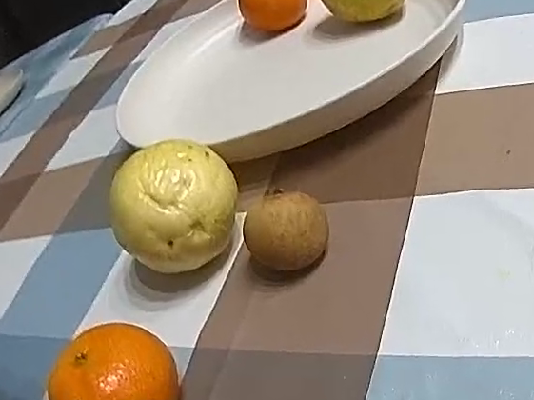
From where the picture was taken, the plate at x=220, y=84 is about 32.7 cm away.
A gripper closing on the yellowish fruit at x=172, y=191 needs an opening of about 4.5 cm.
